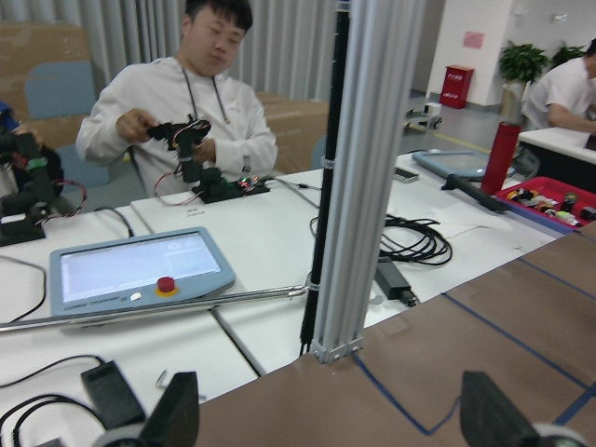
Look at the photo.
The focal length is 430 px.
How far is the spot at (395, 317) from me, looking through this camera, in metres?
0.649 metres.
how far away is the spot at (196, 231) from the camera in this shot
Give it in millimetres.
896 millimetres.
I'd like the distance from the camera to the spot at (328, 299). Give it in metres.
0.510 metres.
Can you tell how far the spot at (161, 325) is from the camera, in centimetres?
68.9 centimetres.
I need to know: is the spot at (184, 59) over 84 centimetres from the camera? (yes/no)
Yes.
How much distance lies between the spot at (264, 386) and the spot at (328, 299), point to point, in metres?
0.128 metres.
